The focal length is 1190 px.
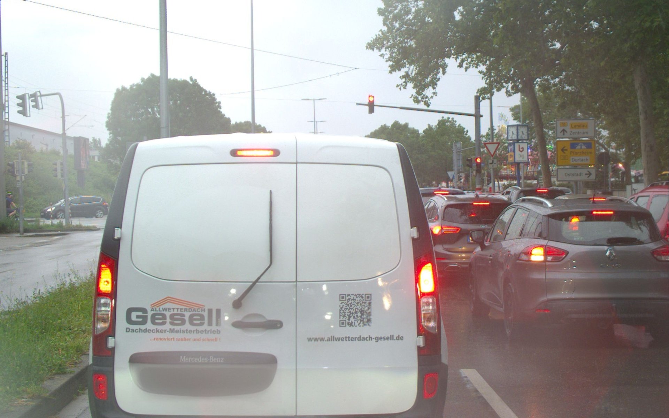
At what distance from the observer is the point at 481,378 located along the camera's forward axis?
5.46 m

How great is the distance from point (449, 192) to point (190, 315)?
1333 mm

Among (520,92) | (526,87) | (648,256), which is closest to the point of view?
(648,256)

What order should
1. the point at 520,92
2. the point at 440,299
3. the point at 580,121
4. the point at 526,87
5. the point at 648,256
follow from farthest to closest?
the point at 520,92, the point at 526,87, the point at 580,121, the point at 648,256, the point at 440,299

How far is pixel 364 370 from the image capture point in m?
5.46

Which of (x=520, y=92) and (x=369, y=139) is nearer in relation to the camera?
(x=369, y=139)

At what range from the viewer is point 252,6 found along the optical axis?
5.44m

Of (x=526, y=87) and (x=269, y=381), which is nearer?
(x=269, y=381)

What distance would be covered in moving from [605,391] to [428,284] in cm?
630

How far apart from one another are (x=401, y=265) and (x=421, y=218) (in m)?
0.25

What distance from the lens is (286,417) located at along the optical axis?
5462 millimetres

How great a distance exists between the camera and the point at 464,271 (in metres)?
5.51

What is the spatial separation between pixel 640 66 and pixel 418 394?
25038 mm

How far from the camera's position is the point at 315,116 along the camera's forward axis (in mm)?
5531

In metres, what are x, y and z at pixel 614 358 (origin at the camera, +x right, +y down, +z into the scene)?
(2.65, 1.44, 11.23)

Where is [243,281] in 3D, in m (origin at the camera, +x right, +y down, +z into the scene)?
(-0.41, 0.35, 5.49)

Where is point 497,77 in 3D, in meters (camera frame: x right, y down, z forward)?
(7.40, -5.67, 53.45)

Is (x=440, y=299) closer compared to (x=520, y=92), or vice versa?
(x=440, y=299)

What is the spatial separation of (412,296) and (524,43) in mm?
30400

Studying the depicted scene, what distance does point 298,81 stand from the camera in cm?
551

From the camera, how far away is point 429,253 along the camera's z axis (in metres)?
5.57

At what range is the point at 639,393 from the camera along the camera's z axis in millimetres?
11254

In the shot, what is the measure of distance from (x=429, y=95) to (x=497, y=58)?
14.9 ft
